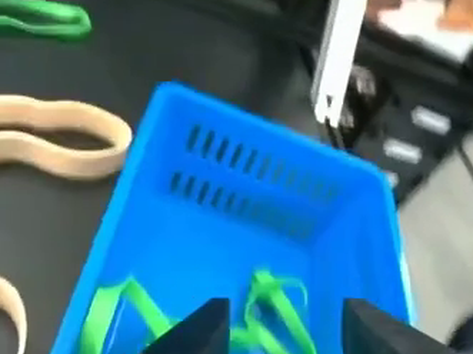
Would lining up on the blue rectangular plastic basket at (210,179) mean heading right?
No.

Distance the end effector must still advance to draw even with the blue rectangular plastic basket at (210,179)? A rough figure will do.
Something like 12 centimeters.

